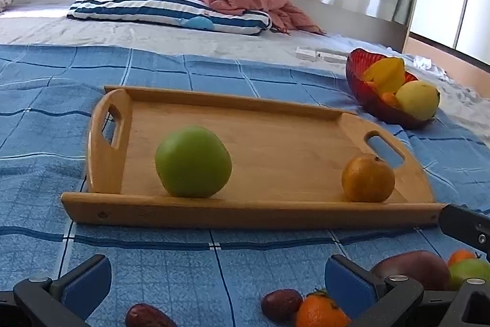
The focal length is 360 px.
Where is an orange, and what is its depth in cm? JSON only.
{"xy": [368, 179], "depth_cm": 31.2}
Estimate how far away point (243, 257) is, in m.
0.257
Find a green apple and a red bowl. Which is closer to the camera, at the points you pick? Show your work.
Green apple: pixel (192, 161), depth ≈ 26.6 cm
Red bowl: pixel (365, 95), depth ≈ 61.8 cm
Depths: 26.6 < 61.8
Closer: green apple
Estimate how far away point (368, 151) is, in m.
0.442
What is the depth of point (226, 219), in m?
0.275
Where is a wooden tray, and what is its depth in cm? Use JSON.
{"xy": [270, 114], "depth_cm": 49.5}
